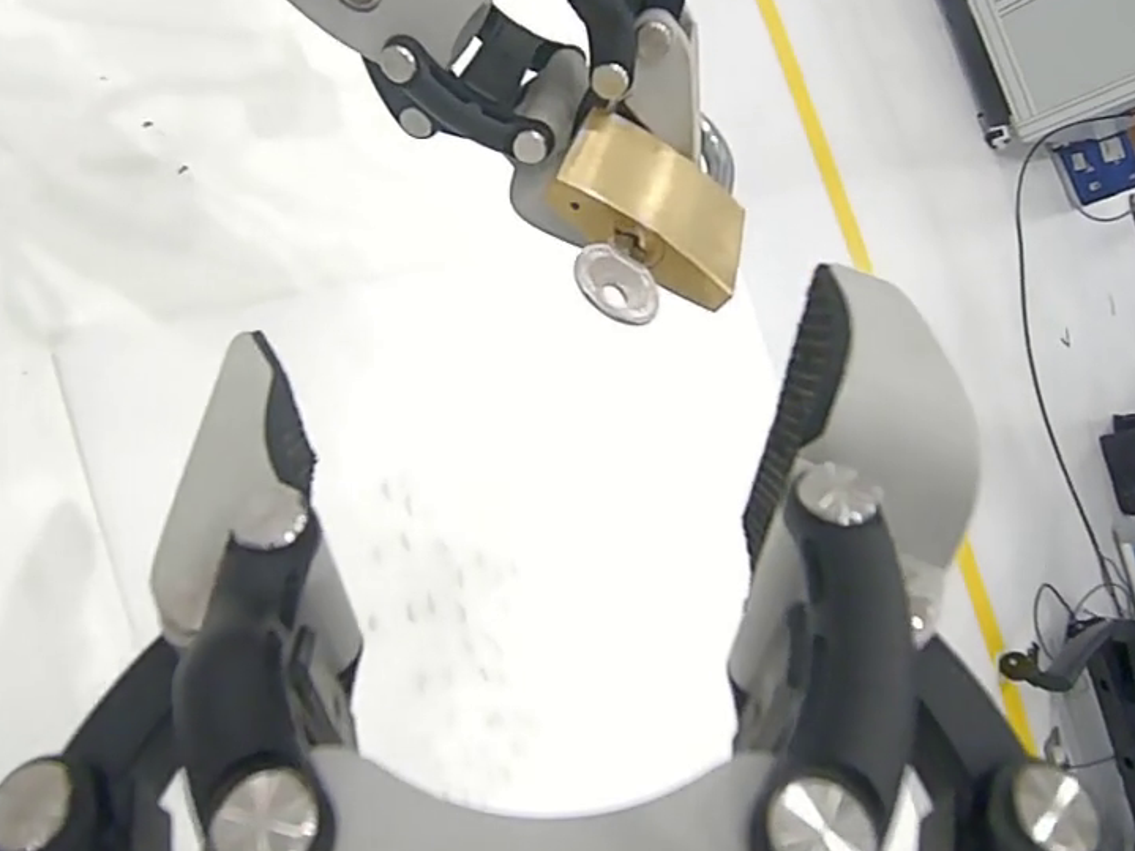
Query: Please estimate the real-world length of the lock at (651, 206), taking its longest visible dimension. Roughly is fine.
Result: around 4 centimeters
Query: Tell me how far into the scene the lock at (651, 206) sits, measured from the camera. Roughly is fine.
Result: around 16 centimeters
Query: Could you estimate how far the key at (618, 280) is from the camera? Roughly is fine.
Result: around 15 centimeters
